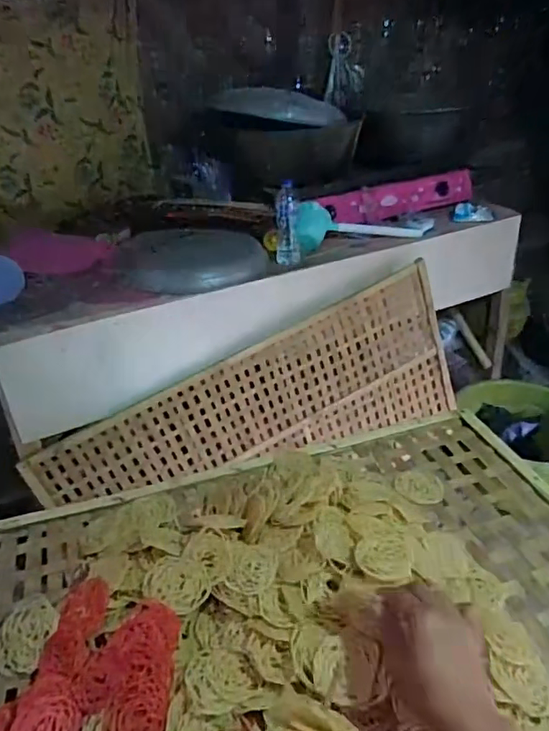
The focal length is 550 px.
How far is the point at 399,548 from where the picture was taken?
628mm

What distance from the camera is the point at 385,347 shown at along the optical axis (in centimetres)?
173.8

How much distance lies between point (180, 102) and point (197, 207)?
625mm

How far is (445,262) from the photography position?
2.118 metres

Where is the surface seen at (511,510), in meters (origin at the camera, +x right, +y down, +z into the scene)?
(0.336, 0.205, 0.776)

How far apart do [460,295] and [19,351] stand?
1.608m

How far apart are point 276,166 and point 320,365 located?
2.354ft

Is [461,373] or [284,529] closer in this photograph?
[284,529]

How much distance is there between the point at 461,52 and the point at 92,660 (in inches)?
102.64

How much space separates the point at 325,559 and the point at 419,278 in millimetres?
1228

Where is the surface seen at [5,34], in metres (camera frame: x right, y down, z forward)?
(-0.779, -0.958, 1.584)

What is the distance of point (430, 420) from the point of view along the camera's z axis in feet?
3.045

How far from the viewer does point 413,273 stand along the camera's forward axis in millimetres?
1670

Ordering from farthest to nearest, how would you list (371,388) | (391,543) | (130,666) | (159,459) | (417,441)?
(371,388)
(159,459)
(417,441)
(391,543)
(130,666)

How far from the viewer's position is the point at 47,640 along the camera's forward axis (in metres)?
0.596

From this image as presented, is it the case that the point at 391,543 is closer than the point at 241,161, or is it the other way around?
the point at 391,543

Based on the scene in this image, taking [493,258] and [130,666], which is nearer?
[130,666]

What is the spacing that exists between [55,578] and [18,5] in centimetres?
163.9

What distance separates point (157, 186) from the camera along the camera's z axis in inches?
78.40

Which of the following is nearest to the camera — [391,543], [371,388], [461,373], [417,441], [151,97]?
[391,543]

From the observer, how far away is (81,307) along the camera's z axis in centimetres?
131.5

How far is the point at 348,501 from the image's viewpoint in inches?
28.63

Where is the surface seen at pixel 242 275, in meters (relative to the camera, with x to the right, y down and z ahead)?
(-0.089, -0.250, 1.514)
